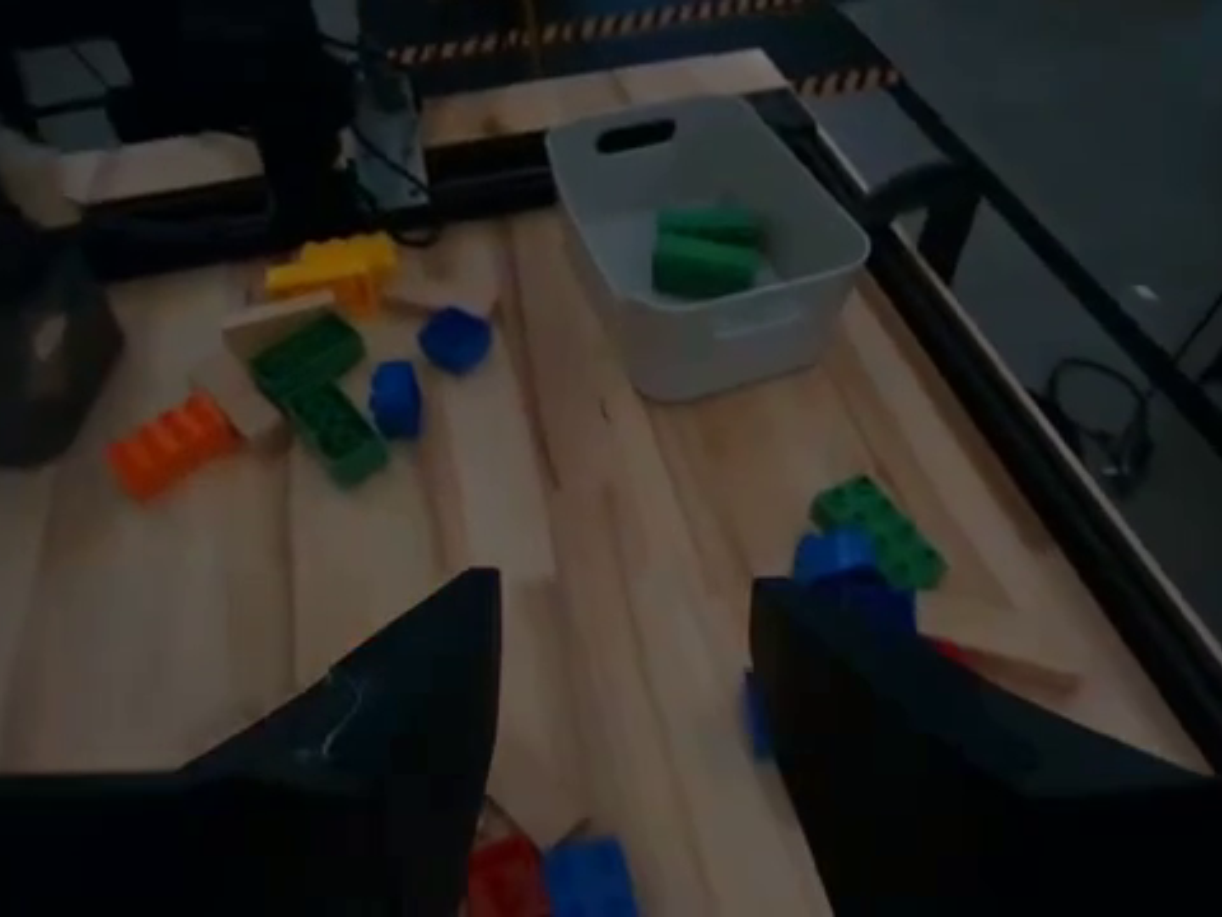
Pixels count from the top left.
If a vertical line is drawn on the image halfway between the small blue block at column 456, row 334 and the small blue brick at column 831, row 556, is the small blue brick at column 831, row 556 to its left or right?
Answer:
right
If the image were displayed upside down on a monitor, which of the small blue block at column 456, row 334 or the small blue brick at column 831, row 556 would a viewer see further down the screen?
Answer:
the small blue block
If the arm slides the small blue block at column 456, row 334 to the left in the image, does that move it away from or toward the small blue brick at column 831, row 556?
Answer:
away from
